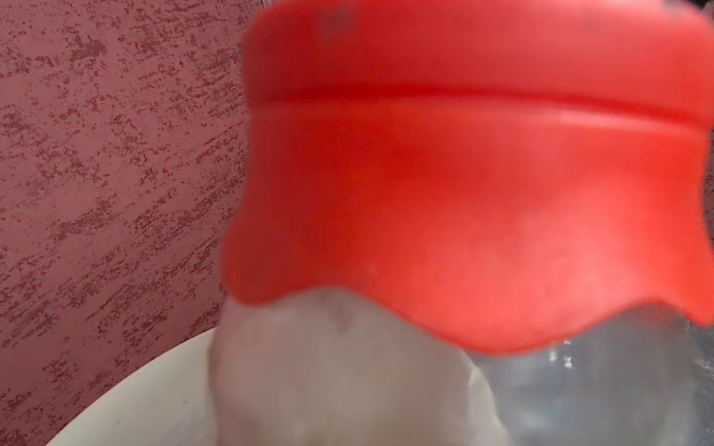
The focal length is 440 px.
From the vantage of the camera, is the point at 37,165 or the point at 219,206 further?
the point at 219,206

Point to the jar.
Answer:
(585, 428)

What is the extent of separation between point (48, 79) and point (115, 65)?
0.079 m

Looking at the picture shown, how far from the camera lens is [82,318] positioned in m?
0.514

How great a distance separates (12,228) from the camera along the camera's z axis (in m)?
0.465

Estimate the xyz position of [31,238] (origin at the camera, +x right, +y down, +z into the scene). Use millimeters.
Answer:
(-305, 18, 478)

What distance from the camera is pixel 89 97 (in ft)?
1.768

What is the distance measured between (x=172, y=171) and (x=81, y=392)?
0.265 metres

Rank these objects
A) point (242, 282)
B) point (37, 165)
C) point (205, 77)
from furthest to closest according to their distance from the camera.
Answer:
1. point (205, 77)
2. point (37, 165)
3. point (242, 282)

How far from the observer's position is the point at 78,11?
0.536m

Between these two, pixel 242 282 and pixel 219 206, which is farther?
pixel 219 206

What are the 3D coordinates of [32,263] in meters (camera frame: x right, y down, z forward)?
(-0.305, 0.040, 0.477)

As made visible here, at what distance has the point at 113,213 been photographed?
55.1 centimetres

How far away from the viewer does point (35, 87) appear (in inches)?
19.42

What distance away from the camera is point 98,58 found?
55.2cm

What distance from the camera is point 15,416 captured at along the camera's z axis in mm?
456

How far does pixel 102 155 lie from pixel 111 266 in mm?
115

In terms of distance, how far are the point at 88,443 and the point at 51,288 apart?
0.274 m
